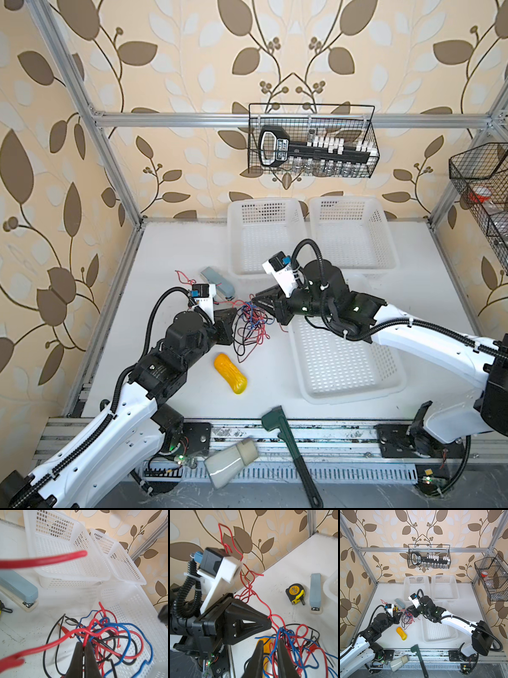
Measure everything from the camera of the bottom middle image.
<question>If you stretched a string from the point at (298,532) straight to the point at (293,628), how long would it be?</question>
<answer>Roughly 58.1 centimeters.</answer>
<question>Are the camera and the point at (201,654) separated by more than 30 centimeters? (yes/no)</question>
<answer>No.</answer>
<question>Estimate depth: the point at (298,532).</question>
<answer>Roughly 57.3 centimeters.</answer>
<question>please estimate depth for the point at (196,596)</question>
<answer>Roughly 17.1 centimeters.</answer>
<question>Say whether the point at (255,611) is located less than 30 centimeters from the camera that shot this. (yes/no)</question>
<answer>Yes.</answer>
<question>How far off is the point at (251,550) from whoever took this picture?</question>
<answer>Roughly 55.8 centimeters.</answer>
